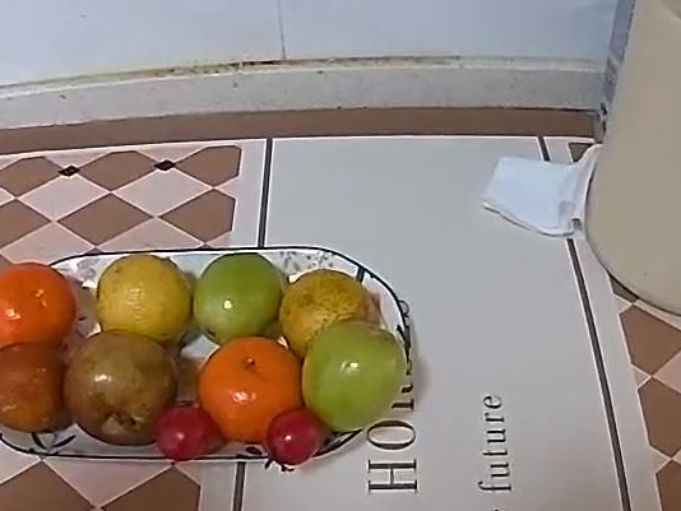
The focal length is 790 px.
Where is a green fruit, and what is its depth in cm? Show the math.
Position in the image: (235, 296)
Edges: (193, 299), (281, 299)
Size in the image = 281 − 193 = 88 px
Actual size ≈ 5.2 cm
Depth = focal length × actual size / size in the image = 790 × 5.2 / 88 = 46.7 cm
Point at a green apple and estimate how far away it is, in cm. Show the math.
Position in the image: (355, 375)
Edges: (313, 413), (390, 331)
Size in the image = √((390 − 313)² + (413 − 331)²) = 112 px
Actual size ≈ 5.8 cm
Depth = focal length × actual size / size in the image = 790 × 5.8 / 112 = 40.9 cm
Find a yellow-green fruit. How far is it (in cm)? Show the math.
Position in the image: (324, 305)
Edges: (279, 325), (365, 289)
Size in the image = √((365 − 279)² + (325 − 289)²) = 93 px
Actual size ≈ 5.3 cm
Depth = focal length × actual size / size in the image = 790 × 5.3 / 93 = 45.0 cm
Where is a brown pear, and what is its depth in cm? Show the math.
Position in the image: (121, 385)
Edges: (64, 382), (178, 397)
Size in the image = √((178 − 64)² + (397 − 382)²) = 115 px
Actual size ≈ 6.3 cm
Depth = focal length × actual size / size in the image = 790 × 6.3 / 115 = 43.3 cm
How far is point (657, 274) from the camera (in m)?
0.465
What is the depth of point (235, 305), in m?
0.460
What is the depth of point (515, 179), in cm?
55.9
